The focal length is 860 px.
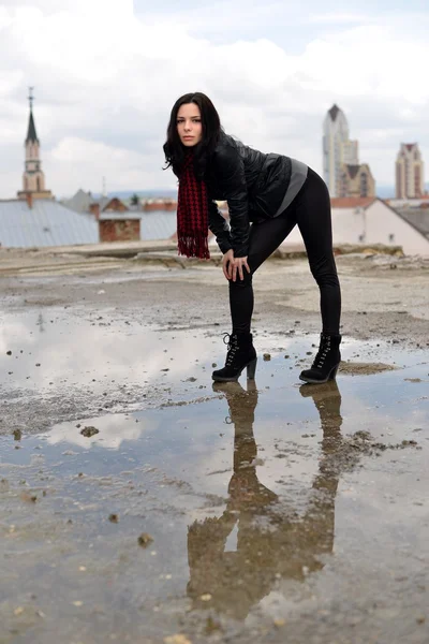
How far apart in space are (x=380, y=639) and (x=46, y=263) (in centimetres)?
1210

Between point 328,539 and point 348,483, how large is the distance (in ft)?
1.50

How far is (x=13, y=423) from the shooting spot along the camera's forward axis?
357cm

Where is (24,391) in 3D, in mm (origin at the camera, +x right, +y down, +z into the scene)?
(-926, 337, 4203)

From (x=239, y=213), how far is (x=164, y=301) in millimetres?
3820

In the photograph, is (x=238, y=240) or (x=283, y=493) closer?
(x=283, y=493)

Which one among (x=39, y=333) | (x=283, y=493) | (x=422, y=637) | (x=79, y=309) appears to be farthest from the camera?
(x=79, y=309)

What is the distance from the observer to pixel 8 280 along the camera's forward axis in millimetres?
10805

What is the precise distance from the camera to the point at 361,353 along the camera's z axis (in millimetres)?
4980

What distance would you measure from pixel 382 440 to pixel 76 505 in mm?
1196

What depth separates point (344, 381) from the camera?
167 inches

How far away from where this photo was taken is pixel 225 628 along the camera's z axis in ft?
6.01

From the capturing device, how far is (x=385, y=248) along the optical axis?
15.8 meters

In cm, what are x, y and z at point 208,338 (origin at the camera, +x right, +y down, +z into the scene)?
(-4, 11, 565)

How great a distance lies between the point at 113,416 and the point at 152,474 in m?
0.83

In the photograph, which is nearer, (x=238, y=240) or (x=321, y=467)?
(x=321, y=467)

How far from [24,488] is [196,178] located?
6.43 feet

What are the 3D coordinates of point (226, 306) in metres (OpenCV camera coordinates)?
(0.10, -0.13, 7.34)

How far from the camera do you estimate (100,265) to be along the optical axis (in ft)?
42.4

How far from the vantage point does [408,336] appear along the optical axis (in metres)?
5.52

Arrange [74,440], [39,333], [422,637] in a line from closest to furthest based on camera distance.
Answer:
[422,637], [74,440], [39,333]

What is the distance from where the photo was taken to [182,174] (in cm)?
418

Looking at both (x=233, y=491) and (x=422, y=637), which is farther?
(x=233, y=491)
